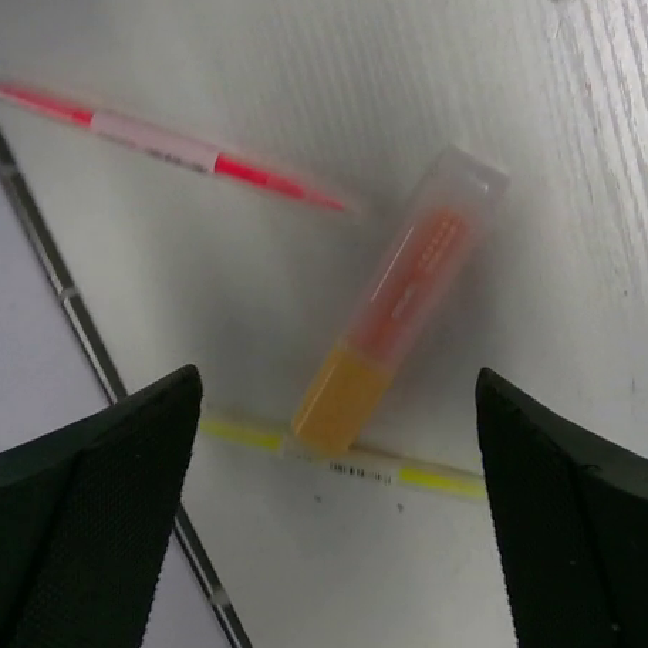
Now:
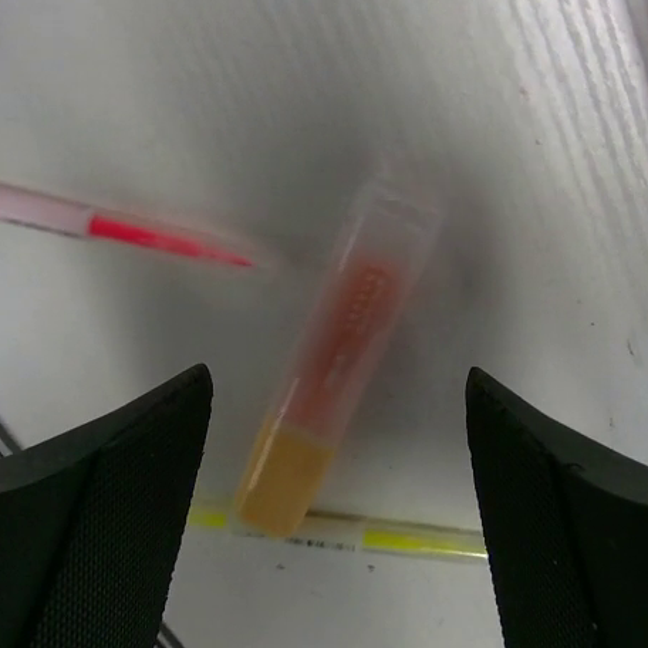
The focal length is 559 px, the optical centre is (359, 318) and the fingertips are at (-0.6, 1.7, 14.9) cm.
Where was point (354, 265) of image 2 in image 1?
[432, 213]
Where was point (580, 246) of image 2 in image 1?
[622, 222]
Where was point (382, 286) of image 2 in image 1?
[454, 234]
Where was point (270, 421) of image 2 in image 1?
[338, 347]
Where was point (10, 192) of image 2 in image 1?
[155, 130]
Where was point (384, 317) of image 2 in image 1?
[451, 261]
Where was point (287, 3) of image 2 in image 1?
[407, 1]
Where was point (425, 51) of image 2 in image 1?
[511, 48]
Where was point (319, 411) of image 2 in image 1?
[383, 340]
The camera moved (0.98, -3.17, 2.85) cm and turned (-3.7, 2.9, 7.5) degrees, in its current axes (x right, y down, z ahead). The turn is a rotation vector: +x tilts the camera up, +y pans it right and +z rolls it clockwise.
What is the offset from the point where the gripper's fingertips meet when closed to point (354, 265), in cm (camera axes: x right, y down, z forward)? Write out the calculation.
Match in image 1: (432, 213)
Lens distortion: small
Corrected for the turn = (432, 213) rotated by (3.7, -2.9, -7.5) degrees = (388, 169)
Parallax in y = 169 − 265 = -96 px
Pixels from centre = 169 − 318 = -149 px
Depth = (focal length × move down − pixels from centre × move ahead) ÷ parallax = (559 × (-3.17) − (-149) × 2.85) ÷ (-96) = (-1772.03 − (-424.65)) ÷ (-96) = -1347.38 ÷ (-96) = 14.0 cm
Right of the camera = (x − centre x) × depth ÷ focal length = (354 − 359) × 14.0 ÷ 559 = -0.1 cm
Down from the camera = (y − centre y) × depth ÷ focal length = (265 − 318) × 14.0 ÷ 559 = -1.3 cm
From the fingertips = (right, down, depth) − fingertips = (-0.1, -1.3, 14.0) − (-0.6, 1.7, 14.9) = (0.5, -3.0, -0.9) cm
If I closed now, would that point be between the fingertips? no
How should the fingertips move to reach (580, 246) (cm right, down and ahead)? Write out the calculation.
Match in image 1: (622, 222)
Lens distortion: small
Corrected for the turn = (622, 222) rotated by (3.7, -2.9, -7.5) degrees = (575, 155)
Parallax in y = 155 − 246 = -91 px
Pixels from centre = 155 − 318 = -163 px
Depth = (focal length × move down − pixels from centre × move ahead) ÷ parallax = (559 × (-3.17) − (-163) × 2.85) ÷ (-91) = (-1772.03 − (-464.55)) ÷ (-91) = -1307.48 ÷ (-91) = 14.4 cm
Right of the camera = (x − centre x) × depth ÷ focal length = (580 − 359) × 14.4 ÷ 559 = 5.7 cm
Down from the camera = (y − centre y) × depth ÷ focal length = (246 − 318) × 14.4 ÷ 559 = -1.9 cm
From the fingertips = (right, down, depth) − fingertips = (5.7, -1.9, 14.4) − (-0.6, 1.7, 14.9) = (6.3, -3.6, -0.5) cm
If I closed now, would that point be between the fingertips? no
